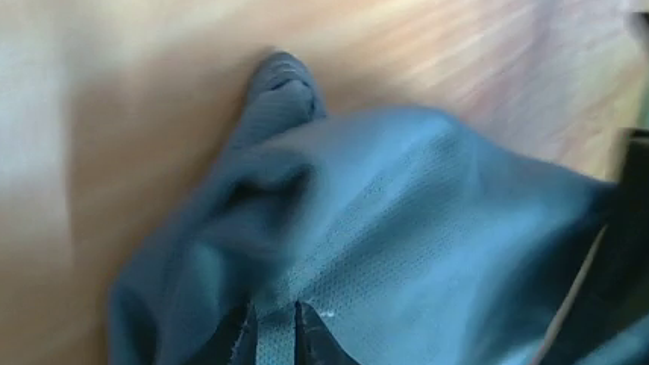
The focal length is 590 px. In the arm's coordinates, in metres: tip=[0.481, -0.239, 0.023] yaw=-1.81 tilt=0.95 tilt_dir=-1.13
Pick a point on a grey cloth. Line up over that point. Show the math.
Grey cloth: at (435, 244)
Where the gripper would land: (271, 321)
Error right in the picture ≈ 0.068 m
Error up in the picture ≈ 0.005 m
Picture right, in the arm's axes = (cos(yaw), sin(yaw)) = (cos(-1.81), sin(-1.81)) = (-0.237, -0.972)
Picture up, in the arm's axes = (-sin(yaw), cos(yaw)) = (0.972, -0.237)
Move = error right × picture right + error up × picture up = 0.068 × (-0.237, -0.972) + 0.005 × (0.972, -0.237) = (-0.011, -0.067) m
Goal = tip + move = (0.481, -0.239) + (-0.011, -0.067) = (0.470, -0.306) m
Length of the move = √((-0.011)² + (-0.067)²) = 0.068 m
Lined up before moving (within 0.02 m)? 0.068 ≥ 0.02, so no
